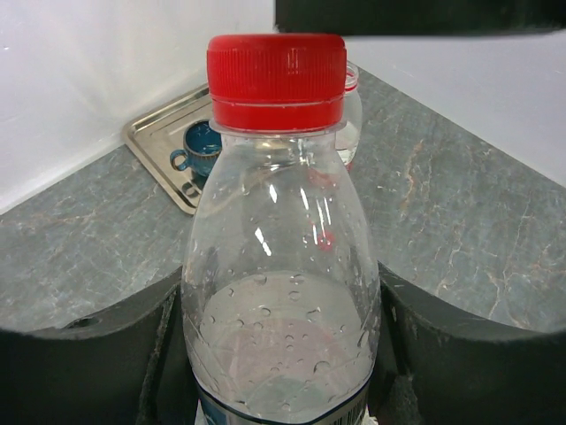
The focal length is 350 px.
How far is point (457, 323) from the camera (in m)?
0.07
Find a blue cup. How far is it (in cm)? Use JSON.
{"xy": [203, 143], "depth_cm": 57.5}
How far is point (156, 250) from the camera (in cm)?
50.7
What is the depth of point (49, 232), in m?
0.52
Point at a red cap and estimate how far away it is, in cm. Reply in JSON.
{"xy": [271, 81], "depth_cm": 6.7}
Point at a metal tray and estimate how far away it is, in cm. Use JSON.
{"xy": [154, 135], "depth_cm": 62.8}
